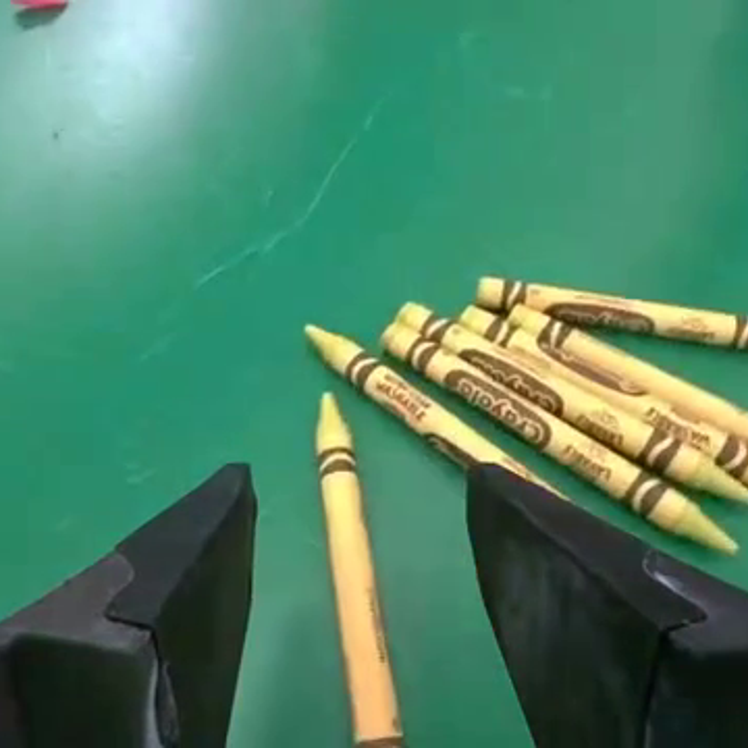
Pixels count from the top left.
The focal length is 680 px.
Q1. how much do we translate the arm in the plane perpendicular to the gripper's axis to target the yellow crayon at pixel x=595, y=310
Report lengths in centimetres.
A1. Slide 7.3 centimeters to the right and 0.9 centimeters up.

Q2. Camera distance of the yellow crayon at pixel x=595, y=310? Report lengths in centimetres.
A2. The depth is 18.9 centimeters.

